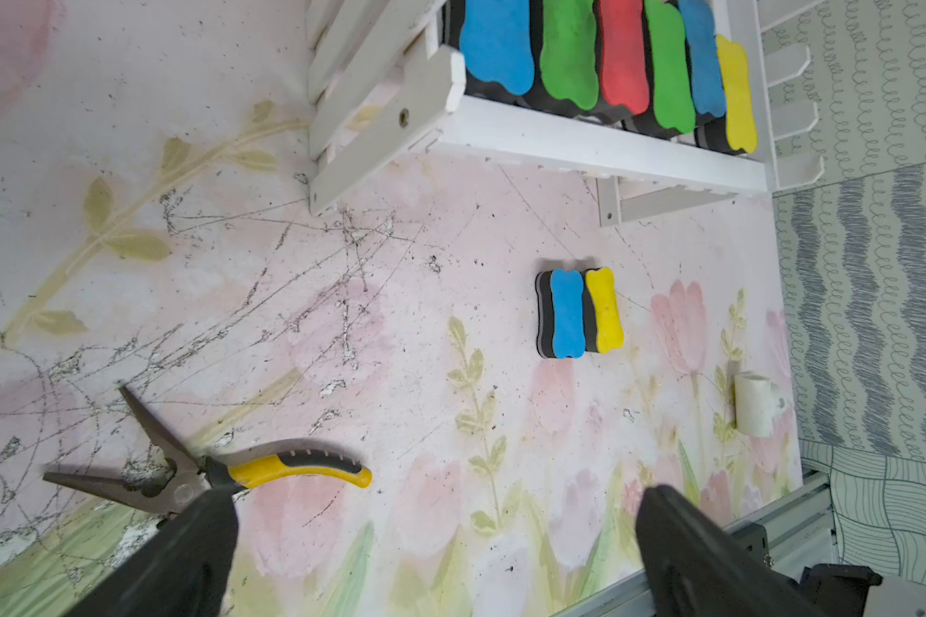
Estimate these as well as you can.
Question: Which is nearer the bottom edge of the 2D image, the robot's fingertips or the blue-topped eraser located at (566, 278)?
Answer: the robot's fingertips

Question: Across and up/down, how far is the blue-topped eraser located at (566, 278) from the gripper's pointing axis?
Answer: 4.4in to the right; 3.3in down

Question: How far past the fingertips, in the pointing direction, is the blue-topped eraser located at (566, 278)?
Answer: approx. 10.3in

